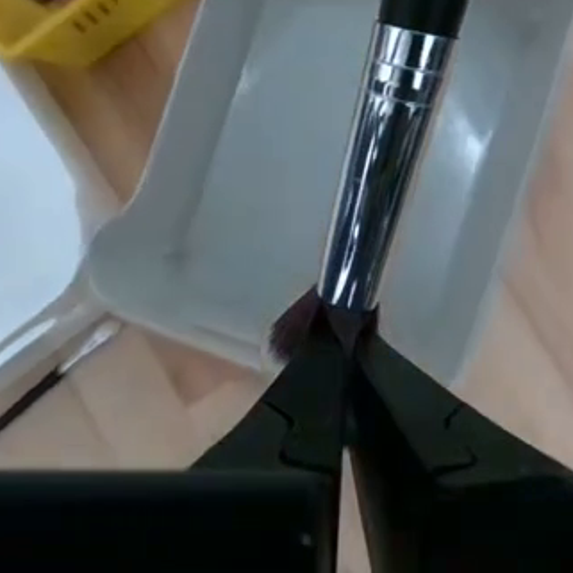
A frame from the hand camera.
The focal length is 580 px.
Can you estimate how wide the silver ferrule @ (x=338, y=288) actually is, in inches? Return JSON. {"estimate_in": 0.4}
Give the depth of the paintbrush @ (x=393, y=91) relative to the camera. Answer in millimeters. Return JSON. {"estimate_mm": 85}
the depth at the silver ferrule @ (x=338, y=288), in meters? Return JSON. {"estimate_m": 0.100}
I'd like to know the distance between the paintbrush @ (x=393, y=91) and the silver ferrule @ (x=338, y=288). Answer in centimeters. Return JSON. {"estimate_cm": 3.4}
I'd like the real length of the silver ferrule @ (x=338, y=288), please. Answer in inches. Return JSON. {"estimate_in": 1.8}
